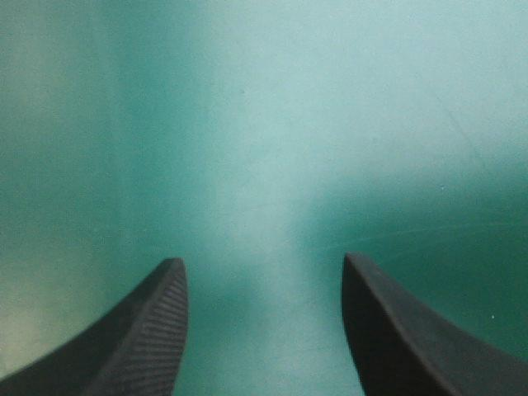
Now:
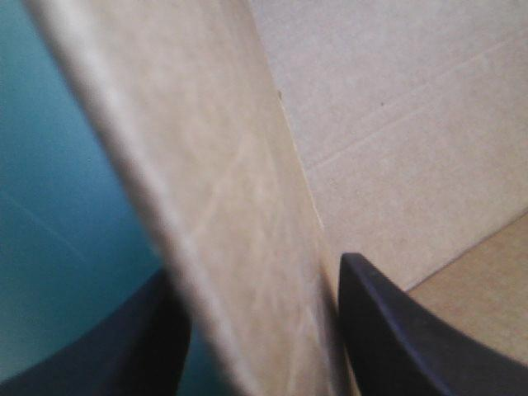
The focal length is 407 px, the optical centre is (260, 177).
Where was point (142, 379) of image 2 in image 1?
on the gripper
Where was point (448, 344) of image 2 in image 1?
on the gripper
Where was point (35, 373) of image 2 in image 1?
on the gripper
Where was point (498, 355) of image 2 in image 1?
on the gripper
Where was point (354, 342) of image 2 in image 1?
on the gripper
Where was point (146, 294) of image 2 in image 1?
on the gripper
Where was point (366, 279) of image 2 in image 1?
on the gripper
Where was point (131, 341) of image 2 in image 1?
on the gripper
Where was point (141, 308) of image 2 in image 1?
on the gripper
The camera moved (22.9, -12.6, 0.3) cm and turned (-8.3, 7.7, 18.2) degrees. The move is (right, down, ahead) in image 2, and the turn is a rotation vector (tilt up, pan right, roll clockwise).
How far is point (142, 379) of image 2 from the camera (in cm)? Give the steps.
In image 1: it moves with the camera, so can't triangulate
Estimated depth ~ 7.8 cm
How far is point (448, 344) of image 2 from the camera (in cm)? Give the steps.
In image 1: it moves with the camera, so can't triangulate
Estimated depth ~ 7.2 cm
